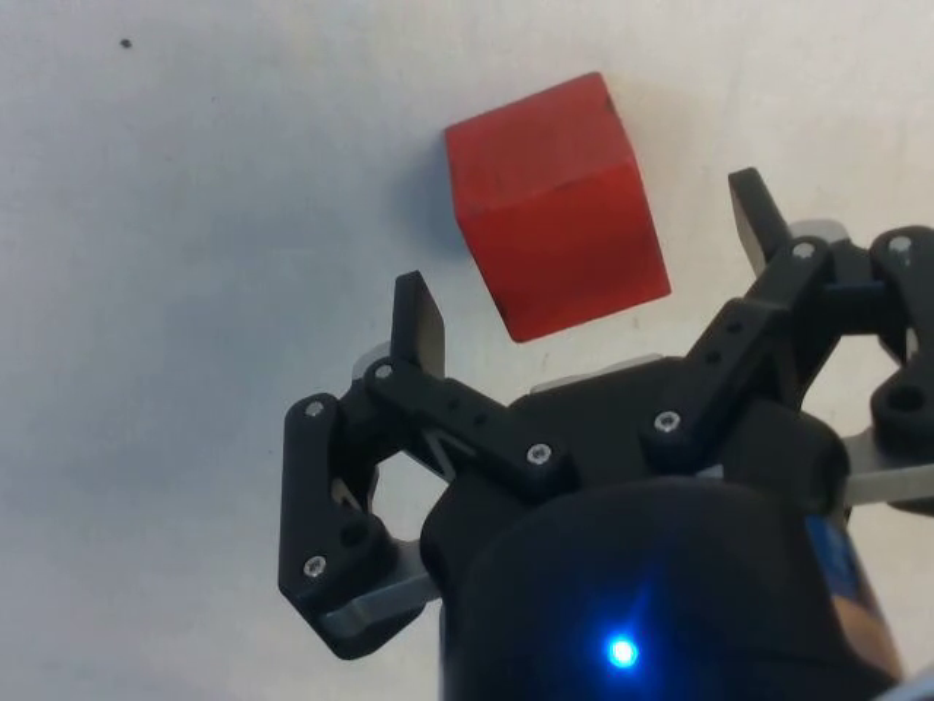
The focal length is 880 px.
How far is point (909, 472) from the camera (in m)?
0.137
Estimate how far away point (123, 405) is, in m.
0.336
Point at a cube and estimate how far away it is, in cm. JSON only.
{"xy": [555, 205], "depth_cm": 23.1}
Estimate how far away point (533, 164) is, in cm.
23.8
